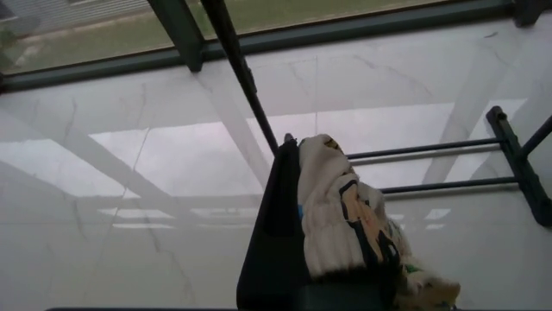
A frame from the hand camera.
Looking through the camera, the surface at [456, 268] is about 76 centimetres away.
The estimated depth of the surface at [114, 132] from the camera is 137 centimetres.
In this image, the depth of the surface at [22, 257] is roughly 111 centimetres.
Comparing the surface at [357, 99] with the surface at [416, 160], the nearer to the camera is the surface at [416, 160].
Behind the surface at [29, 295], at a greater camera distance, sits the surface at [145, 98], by 42 centimetres.
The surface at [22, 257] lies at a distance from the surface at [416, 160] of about 153 centimetres.
